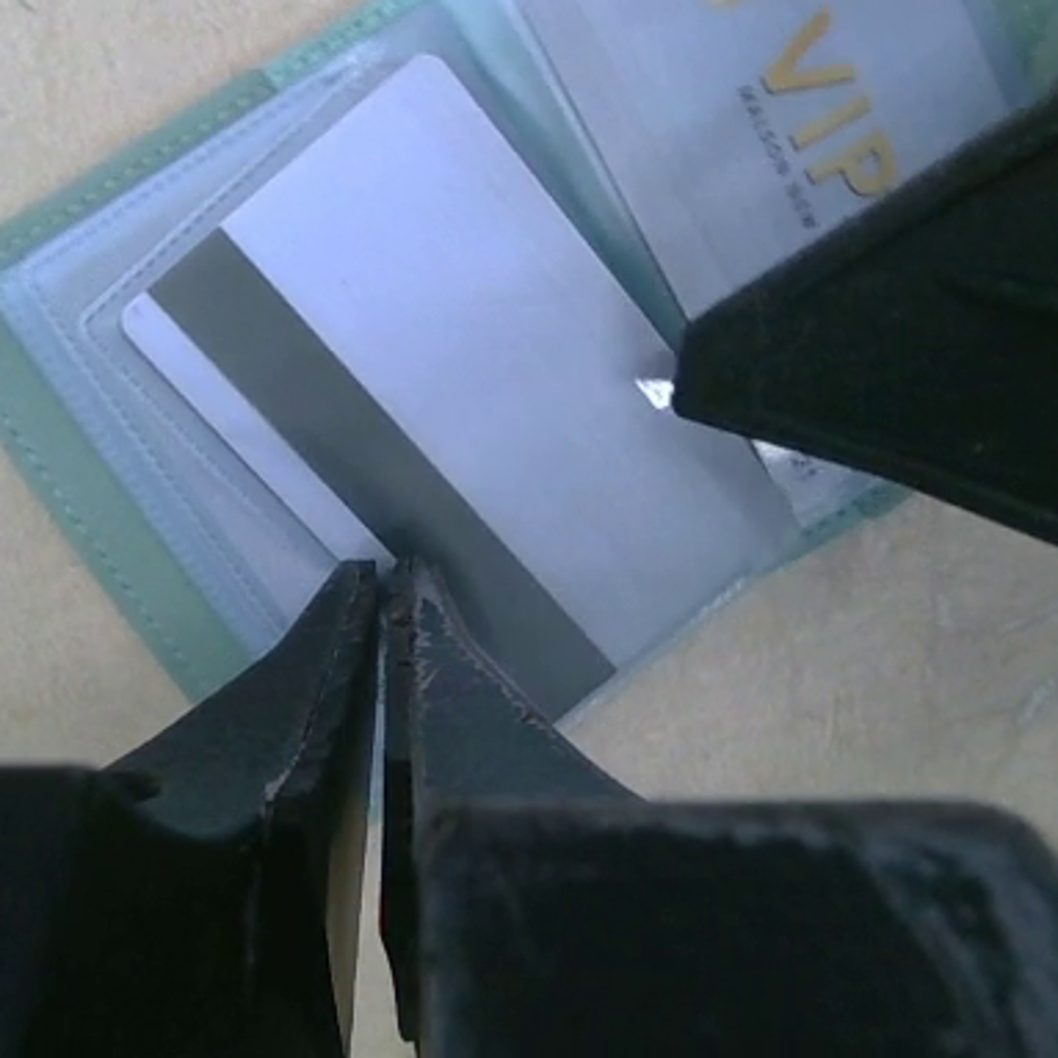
Prompt: Camera-to-grey credit card range? I need it in centimetres.
Response: 15.2 cm

Prompt: What's the actual width across the grey credit card? I need it in centimetres.
Response: 5.6 cm

Prompt: how long the grey credit card is? I need it in centimetres.
Response: 9.0 cm

